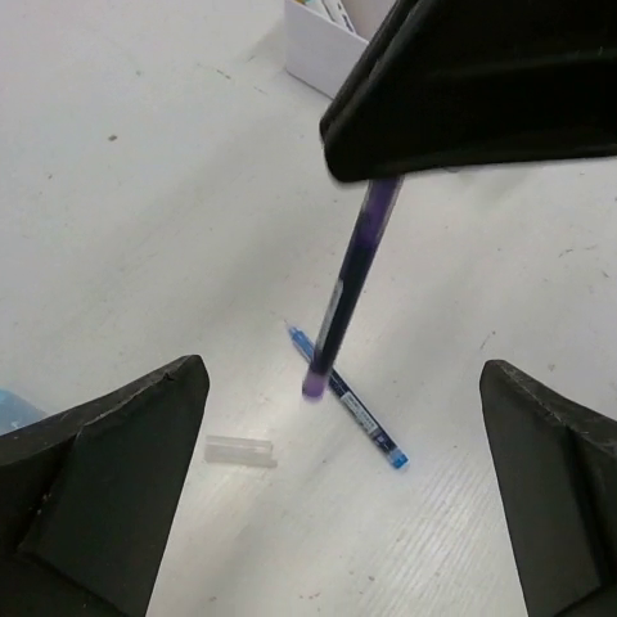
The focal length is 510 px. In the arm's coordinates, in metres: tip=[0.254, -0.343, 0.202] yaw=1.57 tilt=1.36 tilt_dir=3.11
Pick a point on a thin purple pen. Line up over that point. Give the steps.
Thin purple pen: pixel (382, 193)
Spot straight below the gripper: (303, 474)
Offset right in the picture ≈ 0.008 m
Offset up in the picture ≈ 0.046 m
Picture right, in the arm's axes = (cos(yaw), sin(yaw)) = (cos(1.57), sin(1.57)) = (0.001, 1.000)
Picture up, in the arm's axes = (-sin(yaw), cos(yaw)) = (-1.000, 0.001)
Move = offset right · picture right + offset up · picture up = 0.008 · (0.001, 1.000) + 0.046 · (-1.000, 0.001) = (-0.046, 0.008) m
Target = tip + move = (0.254, -0.343) + (-0.046, 0.008) = (0.208, -0.335) m
Length of the move = √((-0.046)² + 0.008²) = 0.047 m
Lined up before the move (within 0.02 m)? 0.047 ≥ 0.02, so no
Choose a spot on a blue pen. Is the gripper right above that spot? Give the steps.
Blue pen: pixel (396, 456)
Spot straight below the gripper: (303, 474)
Offset right in the picture ≈ 0.057 m
Offset up in the picture ≈ 0.012 m
Picture right, in the arm's axes = (cos(yaw), sin(yaw)) = (cos(1.57), sin(1.57)) = (0.001, 1.000)
Picture up, in the arm's axes = (-sin(yaw), cos(yaw)) = (-1.000, 0.001)
Move = offset right · picture right + offset up · picture up = 0.057 · (0.001, 1.000) + 0.012 · (-1.000, 0.001) = (-0.012, 0.057) m
Target = tip + move = (0.254, -0.343) + (-0.012, 0.057) = (0.242, -0.286) m
Length of the move = √((-0.012)² + 0.057²) = 0.058 m
Lined up (within 0.02 m)? 0.058 ≥ 0.02, so no
